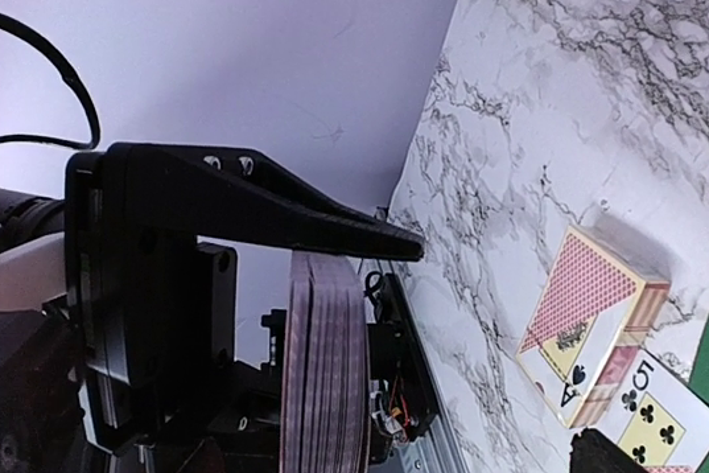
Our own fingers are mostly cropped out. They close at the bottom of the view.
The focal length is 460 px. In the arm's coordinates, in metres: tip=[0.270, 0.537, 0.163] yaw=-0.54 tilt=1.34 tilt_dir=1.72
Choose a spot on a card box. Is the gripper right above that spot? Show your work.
Card box: pixel (600, 303)
Where the gripper would land: (399, 464)
Error right in the image ≈ -0.055 m (as if seen from straight overhead; perspective puts the point's pixel right of the landing spot)
Error up in the image ≈ 0.058 m
Image right, in the arm's axes = (cos(yaw), sin(yaw)) = (cos(-0.54), sin(-0.54)) = (0.858, -0.514)
Image up, in the arm's axes = (-sin(yaw), cos(yaw)) = (0.514, 0.858)
Move = error right * image right + error up * image up = -0.055 * (0.858, -0.514) + 0.058 * (0.514, 0.858) = (-0.017, 0.078) m
Target = tip + move = (0.270, 0.537) + (-0.017, 0.078) = (0.253, 0.615) m
Distance to move = sqrt((-0.017)^2 + 0.078^2) = 0.080 m
Lined up (within 0.02 m)? 0.080 >= 0.02, so no
